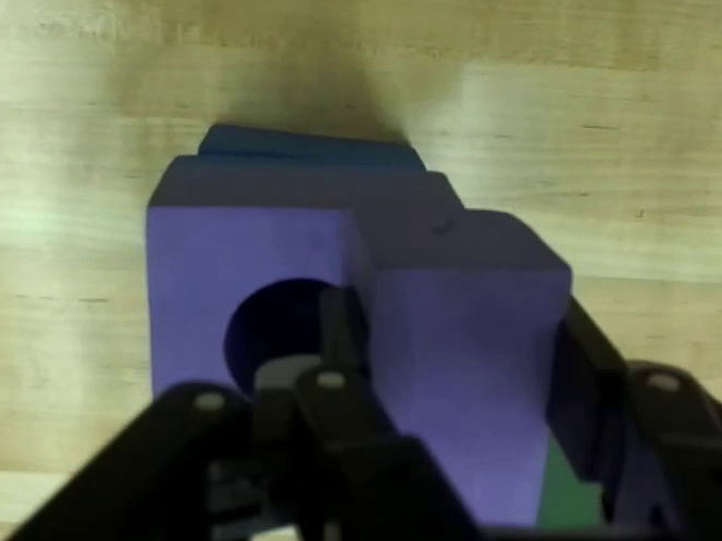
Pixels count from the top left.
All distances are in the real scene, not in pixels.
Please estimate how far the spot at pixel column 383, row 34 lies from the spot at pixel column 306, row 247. 0.123 metres
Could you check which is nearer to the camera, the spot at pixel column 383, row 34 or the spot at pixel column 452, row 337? The spot at pixel column 452, row 337
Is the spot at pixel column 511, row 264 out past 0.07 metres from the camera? Yes
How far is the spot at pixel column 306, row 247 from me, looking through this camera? 0.182 metres
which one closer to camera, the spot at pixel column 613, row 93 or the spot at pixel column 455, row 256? The spot at pixel column 455, row 256
